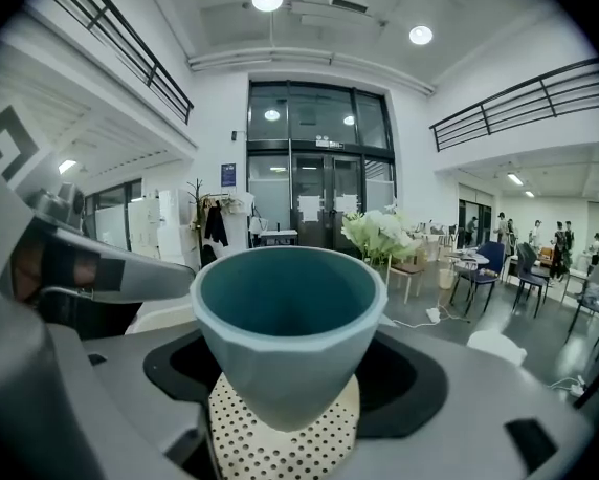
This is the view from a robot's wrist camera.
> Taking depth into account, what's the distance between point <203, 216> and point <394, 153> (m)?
Somewhere around 4.53 meters.
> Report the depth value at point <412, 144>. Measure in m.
It's about 3.08 meters away.
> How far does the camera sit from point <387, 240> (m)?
0.30 meters.
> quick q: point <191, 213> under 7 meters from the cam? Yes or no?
yes
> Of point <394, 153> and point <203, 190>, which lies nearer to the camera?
Should be point <203, 190>.
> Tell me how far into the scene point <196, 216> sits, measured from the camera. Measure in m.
The depth is 2.47 meters.
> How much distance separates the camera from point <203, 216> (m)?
It's about 2.68 meters away.
